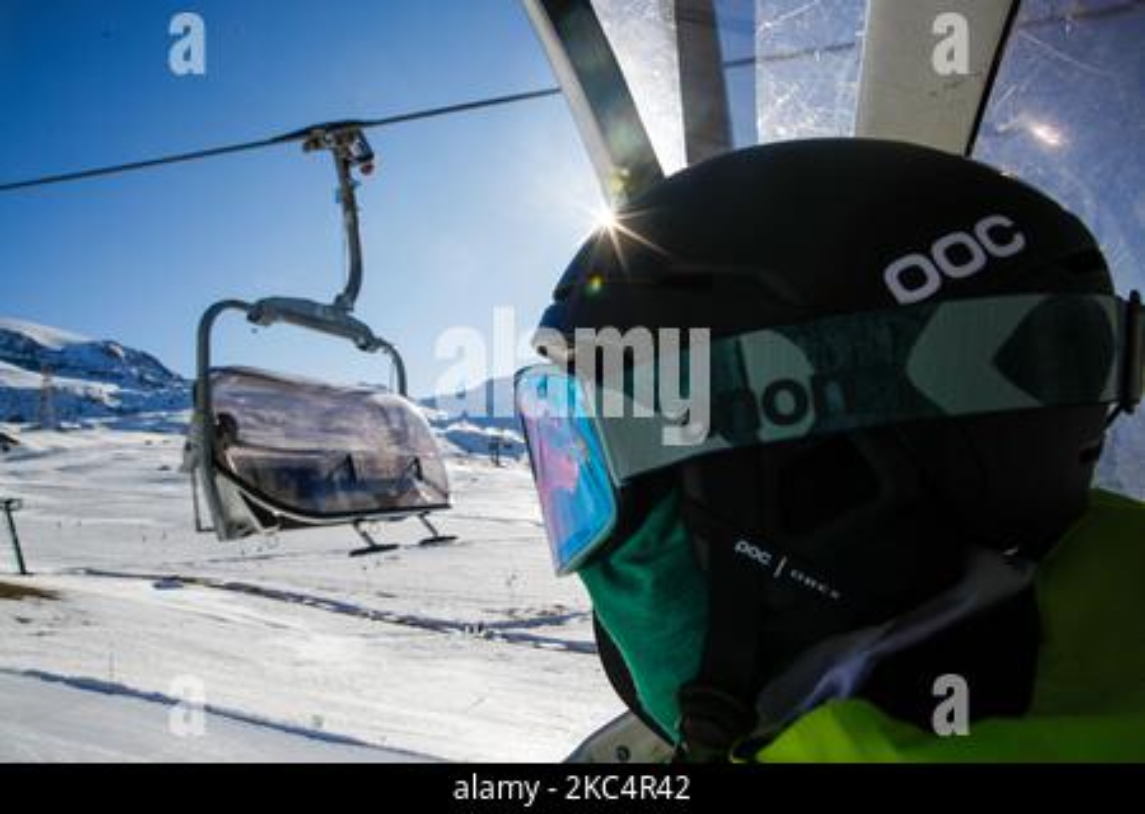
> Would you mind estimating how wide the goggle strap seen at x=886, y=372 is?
About 5.1 cm
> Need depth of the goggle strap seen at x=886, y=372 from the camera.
About 44.8 cm
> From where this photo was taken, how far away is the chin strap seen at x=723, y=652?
About 45.2 cm
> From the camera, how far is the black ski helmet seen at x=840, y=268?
About 46.2 cm
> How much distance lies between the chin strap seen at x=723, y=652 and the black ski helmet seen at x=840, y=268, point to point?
About 18.9 cm
